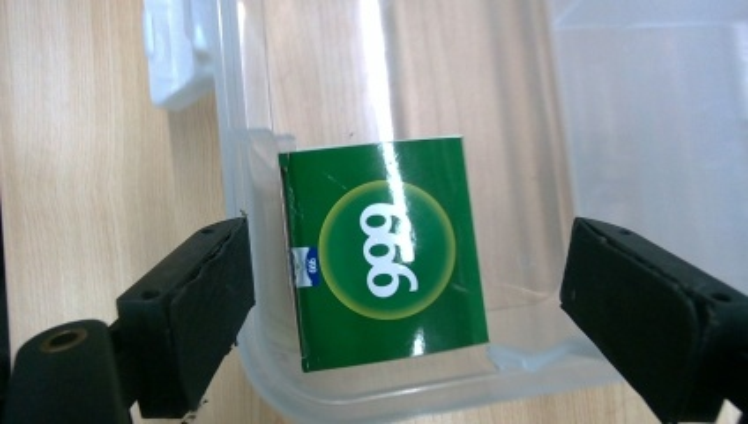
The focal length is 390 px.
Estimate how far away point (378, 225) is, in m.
0.151
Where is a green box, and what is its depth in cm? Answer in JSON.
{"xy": [385, 271], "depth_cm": 15.0}
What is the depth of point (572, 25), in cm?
25.9
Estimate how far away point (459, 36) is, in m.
0.247
